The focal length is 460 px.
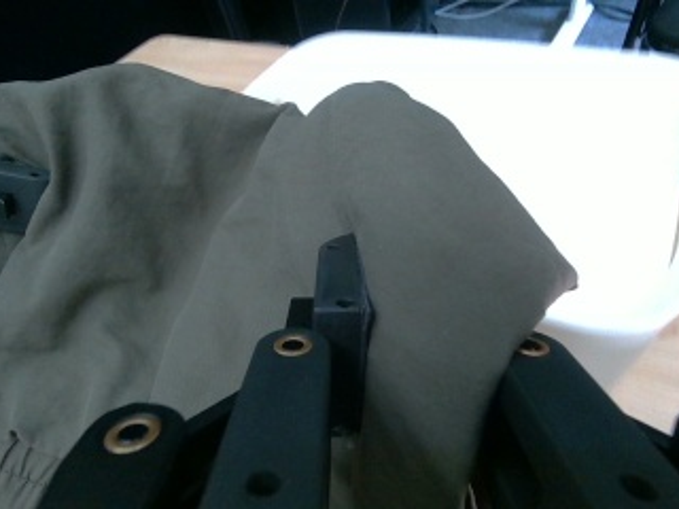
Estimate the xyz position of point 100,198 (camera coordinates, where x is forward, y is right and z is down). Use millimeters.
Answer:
(159, -83, -19)

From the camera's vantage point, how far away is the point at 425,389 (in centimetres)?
7.2

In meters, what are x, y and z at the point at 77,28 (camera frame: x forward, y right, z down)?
(1.263, -0.724, -0.625)

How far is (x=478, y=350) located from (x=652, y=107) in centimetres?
28.6

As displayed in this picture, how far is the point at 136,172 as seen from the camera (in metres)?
0.161

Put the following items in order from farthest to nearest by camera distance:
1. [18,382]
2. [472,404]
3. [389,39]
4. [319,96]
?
1. [319,96]
2. [389,39]
3. [18,382]
4. [472,404]

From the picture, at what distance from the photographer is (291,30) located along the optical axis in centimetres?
160.9

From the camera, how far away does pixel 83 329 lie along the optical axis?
0.160 m

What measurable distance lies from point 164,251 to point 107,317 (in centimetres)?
3.0

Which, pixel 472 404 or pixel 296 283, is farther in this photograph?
pixel 296 283

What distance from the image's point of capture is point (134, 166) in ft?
0.529

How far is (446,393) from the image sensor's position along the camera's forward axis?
71mm

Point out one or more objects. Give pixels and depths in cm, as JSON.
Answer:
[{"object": "fabric", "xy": [421, 276], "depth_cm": 7.9}, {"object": "white bin", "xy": [622, 138], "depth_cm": 29.9}]

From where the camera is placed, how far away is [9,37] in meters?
1.137

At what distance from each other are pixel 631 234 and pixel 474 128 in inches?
5.21

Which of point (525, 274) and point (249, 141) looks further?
point (249, 141)

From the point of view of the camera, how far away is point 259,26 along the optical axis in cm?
163.1

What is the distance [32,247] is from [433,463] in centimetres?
15.5
